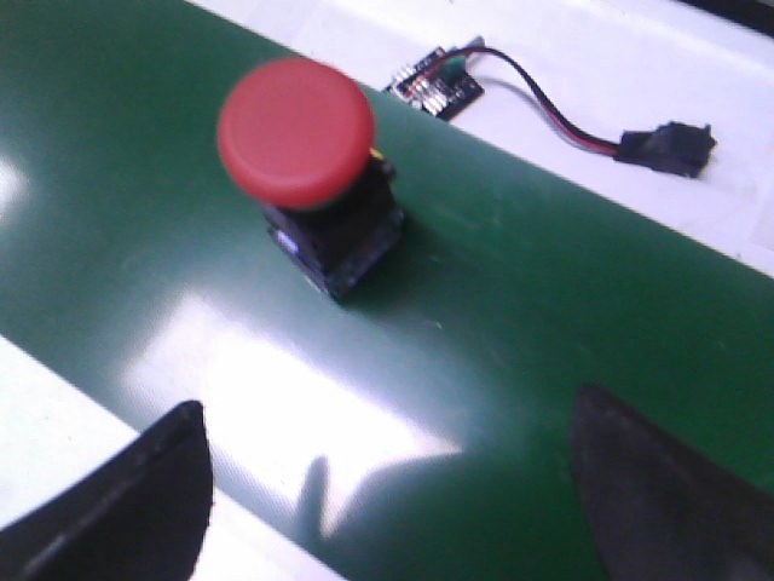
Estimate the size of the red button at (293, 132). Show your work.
Physical span ~ 3.3 cm
Edge pixels: (226, 102), (364, 165)
Span in pixels = sqrt((364 - 226)**2 + (165 - 102)**2) = 152 px
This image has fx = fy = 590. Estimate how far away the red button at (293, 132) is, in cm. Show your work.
Distance from the camera = focal length * physical span / span in pixels = 590 * 3.3 / 152 = 12.8 cm
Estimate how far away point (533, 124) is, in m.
0.30
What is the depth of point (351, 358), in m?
0.20
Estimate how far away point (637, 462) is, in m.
0.09
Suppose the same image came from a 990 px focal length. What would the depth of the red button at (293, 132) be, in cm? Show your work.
Distance from the camera = focal length * physical span / span in pixels = 990 * 3.3 / 152 = 21.5 cm
